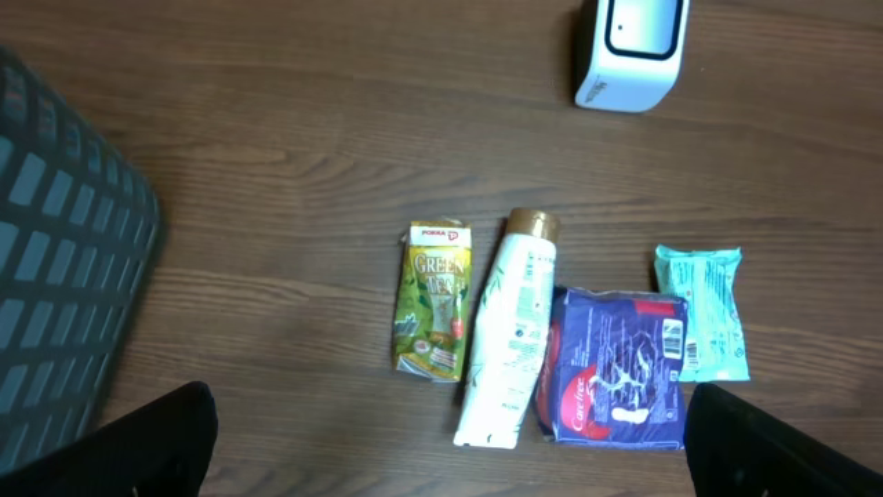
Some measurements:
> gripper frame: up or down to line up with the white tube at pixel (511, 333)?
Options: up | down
down
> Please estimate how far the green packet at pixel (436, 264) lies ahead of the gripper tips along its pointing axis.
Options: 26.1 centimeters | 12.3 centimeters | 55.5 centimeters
26.1 centimeters
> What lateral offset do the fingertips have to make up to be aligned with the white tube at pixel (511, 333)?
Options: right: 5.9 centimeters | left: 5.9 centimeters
right: 5.9 centimeters
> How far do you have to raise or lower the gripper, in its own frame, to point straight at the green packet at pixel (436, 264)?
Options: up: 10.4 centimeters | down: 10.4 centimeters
down: 10.4 centimeters
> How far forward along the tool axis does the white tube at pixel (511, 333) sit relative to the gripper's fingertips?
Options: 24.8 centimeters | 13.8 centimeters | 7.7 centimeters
24.8 centimeters
